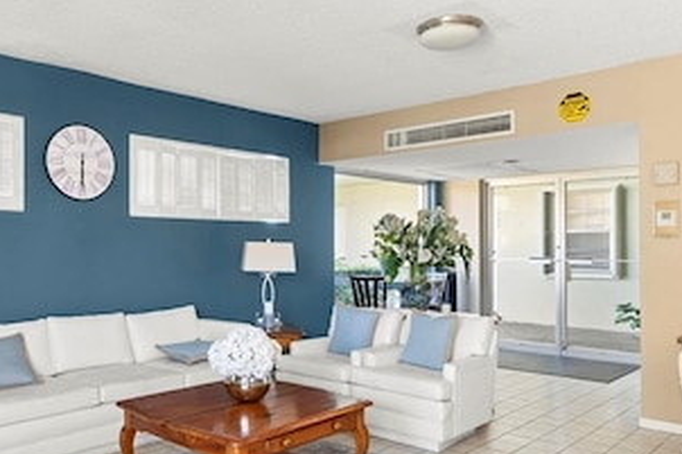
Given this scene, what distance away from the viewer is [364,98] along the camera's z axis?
234 inches

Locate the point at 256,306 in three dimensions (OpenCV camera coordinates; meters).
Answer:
(-0.89, 0.81, 6.22)

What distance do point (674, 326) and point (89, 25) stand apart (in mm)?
4487

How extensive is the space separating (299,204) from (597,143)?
2.85m

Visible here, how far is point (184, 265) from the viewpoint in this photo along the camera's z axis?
5.47m

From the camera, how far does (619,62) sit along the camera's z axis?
16.5ft

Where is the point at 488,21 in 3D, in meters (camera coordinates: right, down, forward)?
(0.85, -1.22, 4.06)

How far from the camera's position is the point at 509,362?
7.37 m

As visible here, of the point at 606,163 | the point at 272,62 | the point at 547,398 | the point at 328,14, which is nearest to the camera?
the point at 328,14

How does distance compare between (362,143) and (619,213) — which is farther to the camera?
(619,213)

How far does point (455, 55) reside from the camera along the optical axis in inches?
185

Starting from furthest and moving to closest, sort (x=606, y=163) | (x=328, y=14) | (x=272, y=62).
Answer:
1. (x=606, y=163)
2. (x=272, y=62)
3. (x=328, y=14)

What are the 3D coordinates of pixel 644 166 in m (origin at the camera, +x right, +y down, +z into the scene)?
(2.16, -0.42, 5.00)

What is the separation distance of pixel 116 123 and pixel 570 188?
5852 millimetres

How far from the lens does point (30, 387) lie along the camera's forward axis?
3574mm

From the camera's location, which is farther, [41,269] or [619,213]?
[619,213]

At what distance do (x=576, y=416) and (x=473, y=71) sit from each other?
281cm

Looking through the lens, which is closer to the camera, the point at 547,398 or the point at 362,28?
the point at 362,28

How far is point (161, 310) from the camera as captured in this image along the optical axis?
516 cm

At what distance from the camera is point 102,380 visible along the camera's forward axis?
3.82 meters

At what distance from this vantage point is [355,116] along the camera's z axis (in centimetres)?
673

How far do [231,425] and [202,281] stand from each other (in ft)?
9.55

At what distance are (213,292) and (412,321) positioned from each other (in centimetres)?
200
